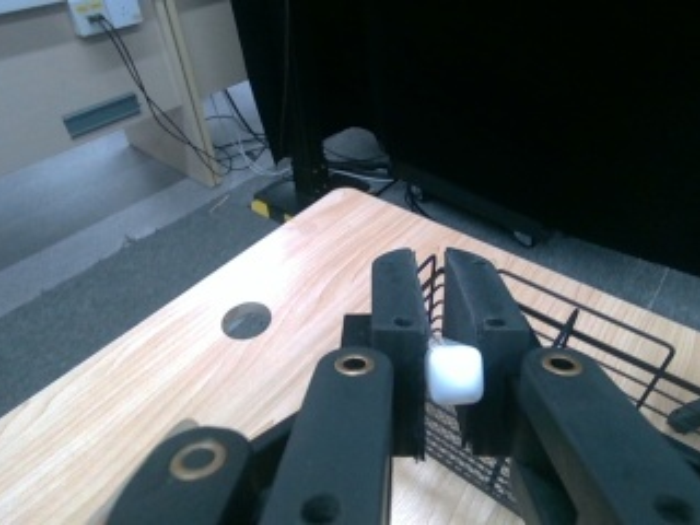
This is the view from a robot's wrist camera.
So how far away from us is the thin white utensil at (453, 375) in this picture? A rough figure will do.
approx. 3 inches
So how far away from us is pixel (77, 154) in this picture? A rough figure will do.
approx. 80 inches
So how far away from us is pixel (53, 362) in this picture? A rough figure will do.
approx. 48 inches
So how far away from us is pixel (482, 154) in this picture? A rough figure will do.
approx. 54 inches
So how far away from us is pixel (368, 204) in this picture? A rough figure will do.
approx. 25 inches
